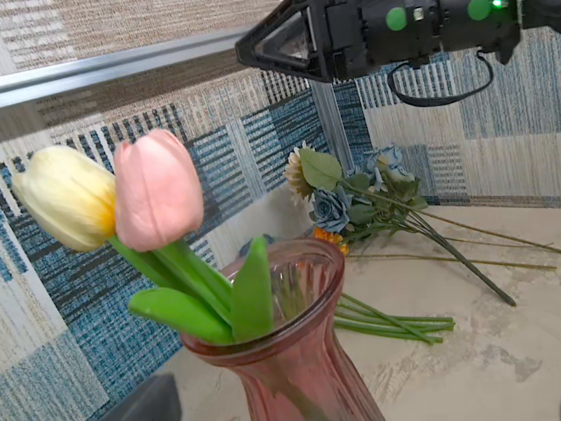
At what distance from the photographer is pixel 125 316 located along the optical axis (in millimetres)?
641

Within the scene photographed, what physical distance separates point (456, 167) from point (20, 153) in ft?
2.199

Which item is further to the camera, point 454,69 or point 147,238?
point 454,69

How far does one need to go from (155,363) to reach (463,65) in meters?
0.661

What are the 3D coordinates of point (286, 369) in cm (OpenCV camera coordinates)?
(0.5, 7.7, 22.3)

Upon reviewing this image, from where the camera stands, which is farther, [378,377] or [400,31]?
[378,377]

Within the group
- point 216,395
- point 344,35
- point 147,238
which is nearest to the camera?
point 147,238

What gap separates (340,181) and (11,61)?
1.503 ft

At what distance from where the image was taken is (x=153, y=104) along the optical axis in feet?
2.132

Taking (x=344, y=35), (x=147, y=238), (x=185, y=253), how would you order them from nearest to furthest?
(x=147, y=238) < (x=185, y=253) < (x=344, y=35)

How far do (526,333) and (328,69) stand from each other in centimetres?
33.9

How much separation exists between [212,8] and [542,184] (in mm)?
642

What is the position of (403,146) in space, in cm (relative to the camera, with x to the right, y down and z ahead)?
(25.8, -12.5, 79.5)

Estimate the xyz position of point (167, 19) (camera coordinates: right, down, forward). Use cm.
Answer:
(-16.8, -27.8, 64.8)

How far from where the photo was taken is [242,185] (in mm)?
761

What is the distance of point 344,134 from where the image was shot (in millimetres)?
891

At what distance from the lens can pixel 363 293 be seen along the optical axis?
1.912 feet

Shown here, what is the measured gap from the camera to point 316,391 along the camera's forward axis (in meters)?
0.239

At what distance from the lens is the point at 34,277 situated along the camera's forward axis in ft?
1.881

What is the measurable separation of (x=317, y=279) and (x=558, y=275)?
0.373 meters

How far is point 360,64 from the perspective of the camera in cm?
27.2

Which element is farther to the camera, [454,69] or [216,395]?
[454,69]

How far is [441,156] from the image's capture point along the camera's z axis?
0.744m
